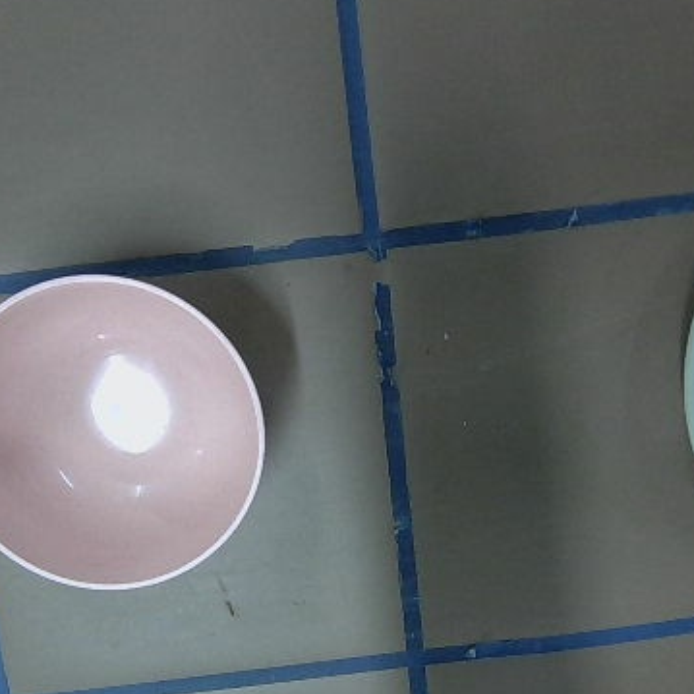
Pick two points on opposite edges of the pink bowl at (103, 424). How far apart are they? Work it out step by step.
Actual size: about 14.6 cm
Edge pixels: (102, 277), (102, 588)
Size in the image = 588 - 277 = 311 px
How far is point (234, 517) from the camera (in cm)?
42.2
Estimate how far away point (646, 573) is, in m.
0.506
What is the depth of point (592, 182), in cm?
46.0
